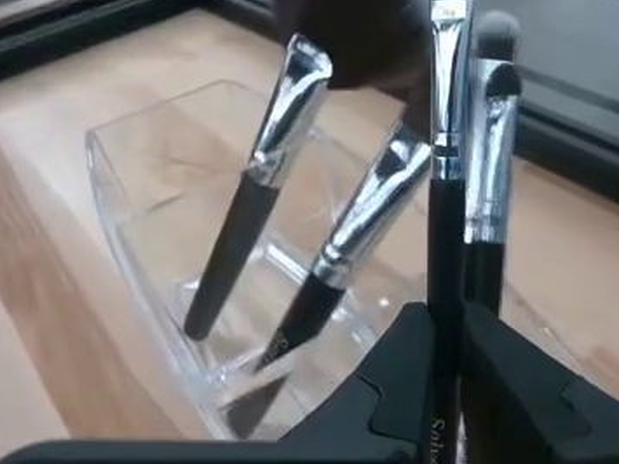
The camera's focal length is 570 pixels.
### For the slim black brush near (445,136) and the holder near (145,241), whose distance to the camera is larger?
The holder, it's more distant.

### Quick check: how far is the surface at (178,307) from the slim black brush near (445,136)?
Approximately 16.2cm.

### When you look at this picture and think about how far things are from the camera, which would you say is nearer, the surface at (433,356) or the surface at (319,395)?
The surface at (433,356) is the nearer one.

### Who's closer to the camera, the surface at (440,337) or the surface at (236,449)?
The closer one is the surface at (236,449).

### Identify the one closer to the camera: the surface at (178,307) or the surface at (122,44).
The nearer one is the surface at (178,307).

